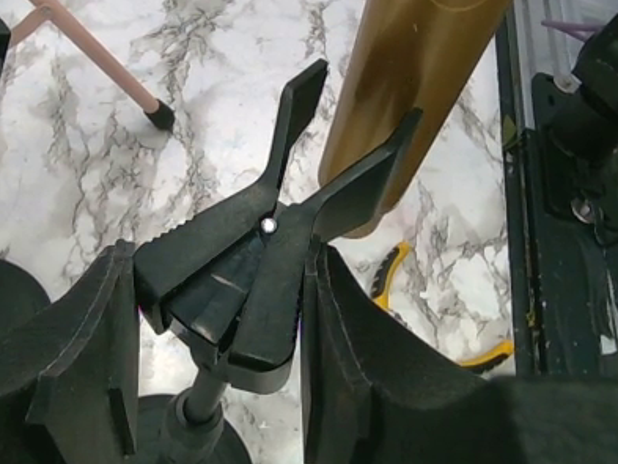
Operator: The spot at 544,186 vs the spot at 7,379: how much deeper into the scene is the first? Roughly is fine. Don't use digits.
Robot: fifty-two centimetres
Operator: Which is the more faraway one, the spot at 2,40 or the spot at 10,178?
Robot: the spot at 10,178
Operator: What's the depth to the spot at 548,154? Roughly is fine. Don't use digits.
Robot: sixty-one centimetres
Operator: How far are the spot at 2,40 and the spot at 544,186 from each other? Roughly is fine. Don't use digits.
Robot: fifty centimetres
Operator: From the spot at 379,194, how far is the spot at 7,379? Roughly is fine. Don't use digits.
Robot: eleven centimetres
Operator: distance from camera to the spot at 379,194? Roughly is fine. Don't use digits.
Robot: sixteen centimetres
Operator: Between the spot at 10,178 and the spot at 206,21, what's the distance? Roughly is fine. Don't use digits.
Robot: twenty-seven centimetres
